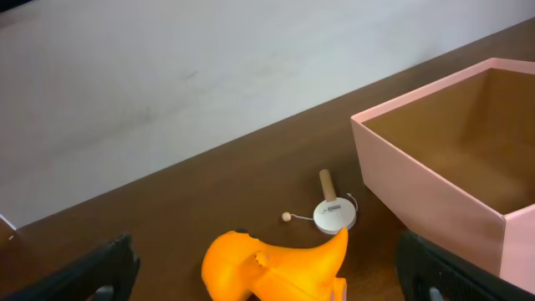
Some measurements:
What's the forward offset of the box at (445, 140) from the fingertips along the tool axis (mm)? -> Roughly 256 mm.
tool tip to the orange toy at (282, 274), distance please
[mm] -> It measures 138 mm.
Is the white disc at (335, 212) located at the right of the gripper, in this picture? -> yes
